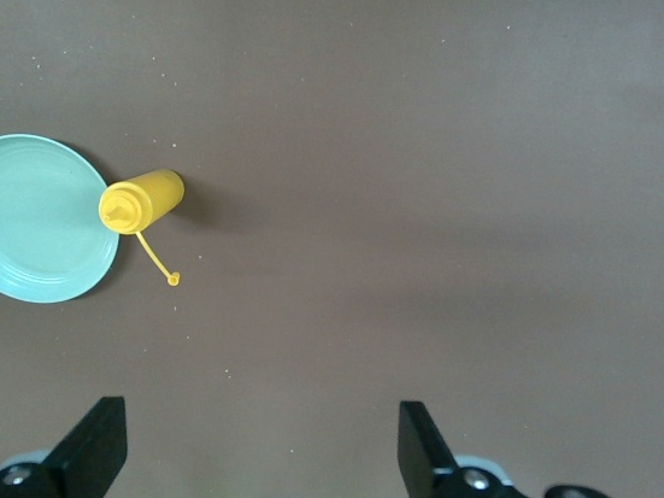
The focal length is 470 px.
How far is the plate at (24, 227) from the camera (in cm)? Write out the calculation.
Real span ≈ 19.7 cm
Edge pixels: (8, 136), (50, 301)
Span in the image = √((50 - 8)² + (301 - 136)²) = 170 px
Depth = focal length × real span / span in the image = 470 × 19.7 / 170 = 54.5 cm
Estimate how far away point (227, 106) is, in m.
0.527
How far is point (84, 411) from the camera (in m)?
0.626
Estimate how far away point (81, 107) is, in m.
0.525
